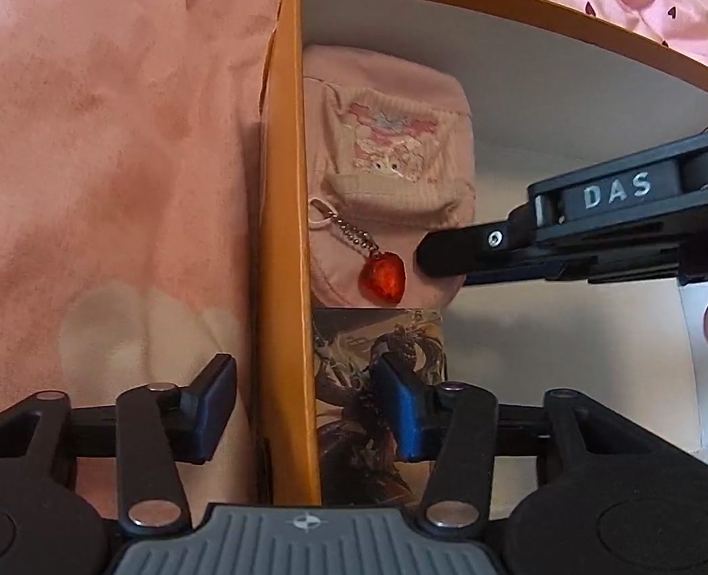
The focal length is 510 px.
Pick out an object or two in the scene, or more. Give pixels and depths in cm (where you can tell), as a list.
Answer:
- red heart charm (381,275): 19.3 cm
- orange box (282,227)
- picture card box (364,390)

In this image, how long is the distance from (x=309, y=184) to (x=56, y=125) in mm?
97

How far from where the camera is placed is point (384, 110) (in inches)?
8.18

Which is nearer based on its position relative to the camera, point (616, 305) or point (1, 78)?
point (1, 78)

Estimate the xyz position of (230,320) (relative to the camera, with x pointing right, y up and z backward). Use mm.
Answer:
(-48, -13, -196)

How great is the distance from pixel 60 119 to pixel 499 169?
24.0cm

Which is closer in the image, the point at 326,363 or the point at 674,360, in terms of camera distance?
the point at 326,363

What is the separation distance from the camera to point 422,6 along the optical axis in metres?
0.187

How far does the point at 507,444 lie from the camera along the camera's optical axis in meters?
0.095

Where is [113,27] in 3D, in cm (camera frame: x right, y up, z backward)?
(-10.0, 10.9, -17.7)

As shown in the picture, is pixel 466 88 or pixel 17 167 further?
pixel 466 88

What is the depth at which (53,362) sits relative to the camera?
0.407ft

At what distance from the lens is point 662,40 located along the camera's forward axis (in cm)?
39.0

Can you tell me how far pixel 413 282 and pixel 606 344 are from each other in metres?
0.156

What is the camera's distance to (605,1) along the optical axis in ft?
1.181

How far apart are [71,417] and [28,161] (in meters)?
0.090

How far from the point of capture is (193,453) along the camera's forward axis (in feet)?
0.323

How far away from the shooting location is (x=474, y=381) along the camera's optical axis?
0.248 m
